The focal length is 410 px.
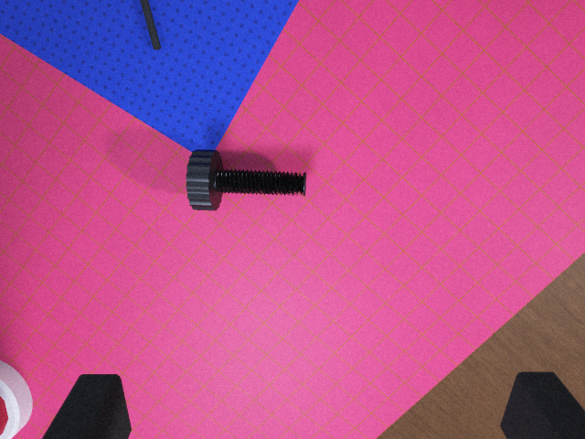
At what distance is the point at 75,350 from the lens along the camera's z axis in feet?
1.280

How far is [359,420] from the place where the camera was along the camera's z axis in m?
0.382

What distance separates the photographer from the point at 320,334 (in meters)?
0.368

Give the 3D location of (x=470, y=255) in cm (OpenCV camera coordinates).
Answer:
(15.1, 3.1, 34.3)

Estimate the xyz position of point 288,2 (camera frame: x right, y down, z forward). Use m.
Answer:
(-0.003, -0.168, 0.314)

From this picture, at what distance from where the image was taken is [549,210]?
331mm

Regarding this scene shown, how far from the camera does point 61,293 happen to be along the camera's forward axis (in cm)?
37.9

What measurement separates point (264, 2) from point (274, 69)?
5.0 centimetres

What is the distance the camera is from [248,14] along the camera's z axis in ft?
1.043

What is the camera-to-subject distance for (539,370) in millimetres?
1189

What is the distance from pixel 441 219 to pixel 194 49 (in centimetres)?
24.6

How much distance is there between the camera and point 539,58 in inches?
12.15

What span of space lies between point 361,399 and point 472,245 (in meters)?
0.174

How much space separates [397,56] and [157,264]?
0.881ft
